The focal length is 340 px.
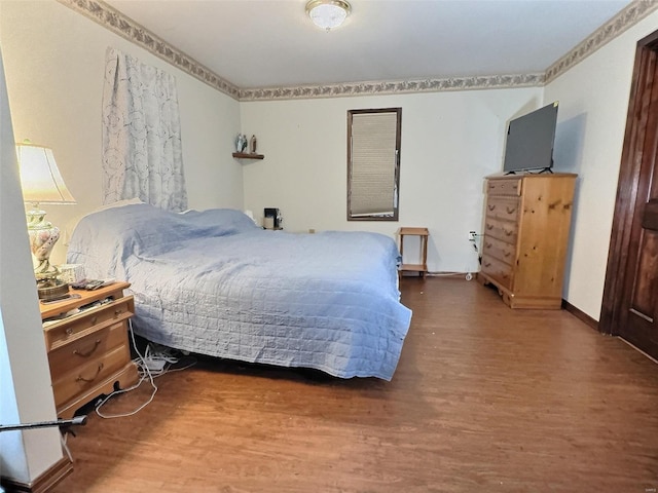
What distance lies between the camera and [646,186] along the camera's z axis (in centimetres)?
235

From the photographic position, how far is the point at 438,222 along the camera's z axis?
14.1 feet

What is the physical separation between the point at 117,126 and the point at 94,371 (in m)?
1.73

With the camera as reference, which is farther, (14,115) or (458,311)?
(458,311)

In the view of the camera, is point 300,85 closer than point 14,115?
No

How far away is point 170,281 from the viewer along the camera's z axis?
75.8 inches

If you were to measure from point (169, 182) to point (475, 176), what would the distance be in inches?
133

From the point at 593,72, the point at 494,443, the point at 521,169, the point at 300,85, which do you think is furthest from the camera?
the point at 300,85

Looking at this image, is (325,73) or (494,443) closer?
(494,443)

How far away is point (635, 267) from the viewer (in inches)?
95.1

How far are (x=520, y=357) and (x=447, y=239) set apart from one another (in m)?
2.27

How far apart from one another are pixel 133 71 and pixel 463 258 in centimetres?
389

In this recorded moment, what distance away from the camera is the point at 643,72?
7.63 feet

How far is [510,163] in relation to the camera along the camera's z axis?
3.62 m

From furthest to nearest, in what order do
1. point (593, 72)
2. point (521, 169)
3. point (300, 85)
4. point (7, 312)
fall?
point (300, 85) → point (521, 169) → point (593, 72) → point (7, 312)

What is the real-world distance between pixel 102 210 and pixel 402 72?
325 centimetres

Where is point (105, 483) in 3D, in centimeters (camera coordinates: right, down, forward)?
(-81, 86, 125)

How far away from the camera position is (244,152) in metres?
4.42

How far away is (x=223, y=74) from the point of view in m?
3.81

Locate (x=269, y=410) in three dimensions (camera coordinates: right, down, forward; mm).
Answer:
(-289, 801, 1682)

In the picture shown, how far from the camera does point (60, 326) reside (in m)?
1.43

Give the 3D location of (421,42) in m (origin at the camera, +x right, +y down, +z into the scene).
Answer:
(0.80, -1.78, 3.00)

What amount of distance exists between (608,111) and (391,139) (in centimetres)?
212
